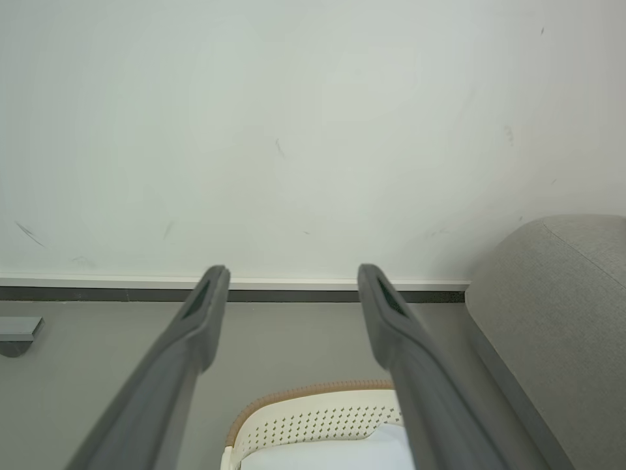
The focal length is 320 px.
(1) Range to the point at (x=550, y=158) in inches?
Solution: 26.7
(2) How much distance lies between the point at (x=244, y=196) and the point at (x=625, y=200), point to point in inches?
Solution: 34.5
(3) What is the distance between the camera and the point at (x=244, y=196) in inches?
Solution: 24.1
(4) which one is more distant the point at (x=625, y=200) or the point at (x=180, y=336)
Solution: point at (x=625, y=200)
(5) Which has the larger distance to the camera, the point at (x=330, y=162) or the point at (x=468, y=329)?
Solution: point at (x=468, y=329)
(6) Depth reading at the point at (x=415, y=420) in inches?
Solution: 2.6
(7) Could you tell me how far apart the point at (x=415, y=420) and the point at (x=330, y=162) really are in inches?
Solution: 22.2
